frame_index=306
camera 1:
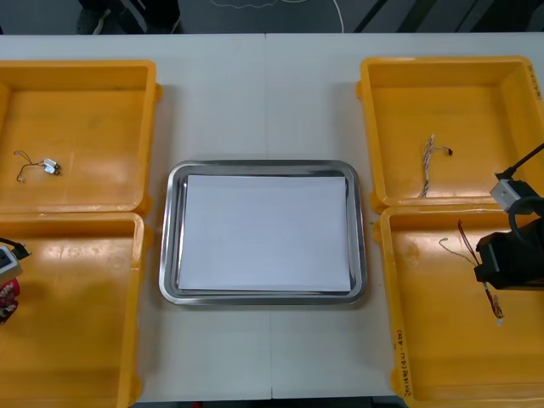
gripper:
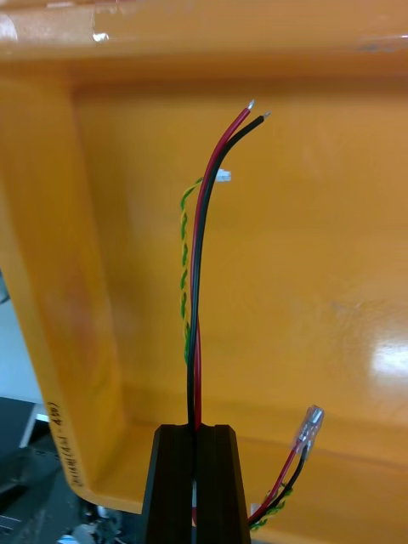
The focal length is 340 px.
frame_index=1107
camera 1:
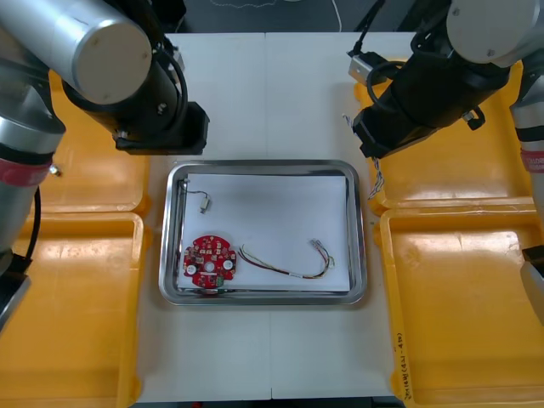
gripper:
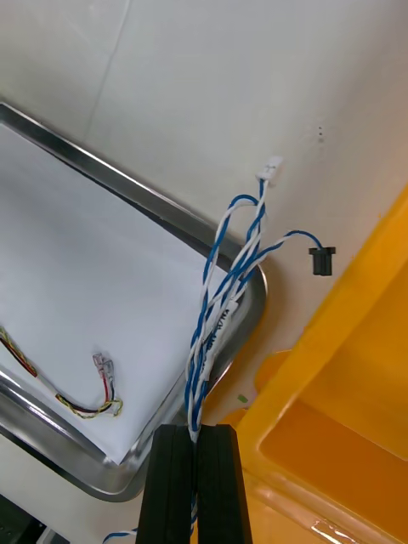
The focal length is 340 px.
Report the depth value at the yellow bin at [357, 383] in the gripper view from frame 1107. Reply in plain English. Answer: The camera sees the yellow bin at [357, 383] in the gripper view from frame 1107 at a depth of 9.1 in.
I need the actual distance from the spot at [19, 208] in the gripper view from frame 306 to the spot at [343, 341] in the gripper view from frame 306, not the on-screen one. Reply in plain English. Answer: The straight-line distance between the spot at [19, 208] in the gripper view from frame 306 and the spot at [343, 341] in the gripper view from frame 306 is 8.1 in.
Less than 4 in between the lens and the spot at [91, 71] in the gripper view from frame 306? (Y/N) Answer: N
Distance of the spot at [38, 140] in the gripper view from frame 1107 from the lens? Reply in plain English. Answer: The distance between the lens and the spot at [38, 140] in the gripper view from frame 1107 is 9.2 in.
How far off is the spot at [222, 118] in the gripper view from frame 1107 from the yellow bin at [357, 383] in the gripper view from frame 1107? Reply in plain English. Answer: The segment joining the yellow bin at [357, 383] in the gripper view from frame 1107 and the spot at [222, 118] in the gripper view from frame 1107 has a length of 7.8 in.
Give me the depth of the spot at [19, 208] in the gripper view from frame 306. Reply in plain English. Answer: The camera is separated from the spot at [19, 208] in the gripper view from frame 306 by 6.2 in.
